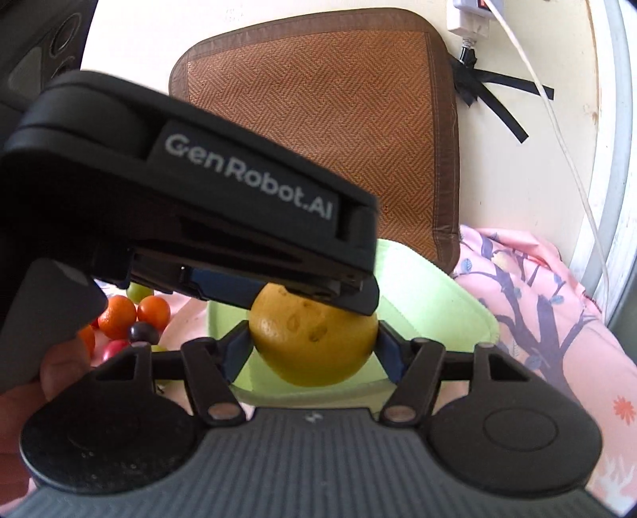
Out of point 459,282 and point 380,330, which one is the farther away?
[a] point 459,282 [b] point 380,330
[a] point 459,282
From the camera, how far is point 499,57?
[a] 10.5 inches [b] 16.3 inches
[a] 10.5 inches
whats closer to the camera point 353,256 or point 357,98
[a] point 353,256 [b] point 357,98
[a] point 353,256
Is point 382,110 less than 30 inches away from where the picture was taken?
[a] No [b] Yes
[b] Yes
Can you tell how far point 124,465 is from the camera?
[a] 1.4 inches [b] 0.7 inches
[a] 1.4 inches
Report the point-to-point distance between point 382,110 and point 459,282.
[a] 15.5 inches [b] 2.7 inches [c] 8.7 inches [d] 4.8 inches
[c] 8.7 inches
